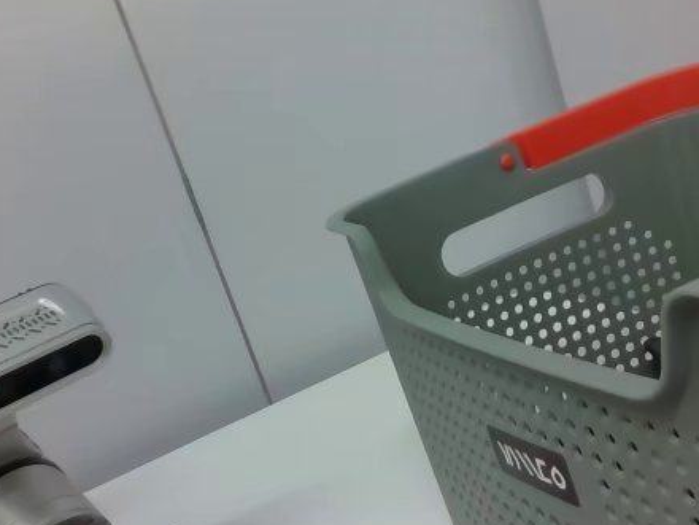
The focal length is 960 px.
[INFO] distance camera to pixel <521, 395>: 14.3 inches
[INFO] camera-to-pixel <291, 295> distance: 34.7 inches
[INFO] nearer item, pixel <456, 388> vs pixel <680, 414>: pixel <680, 414>
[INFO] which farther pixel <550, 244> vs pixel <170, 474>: pixel <170, 474>
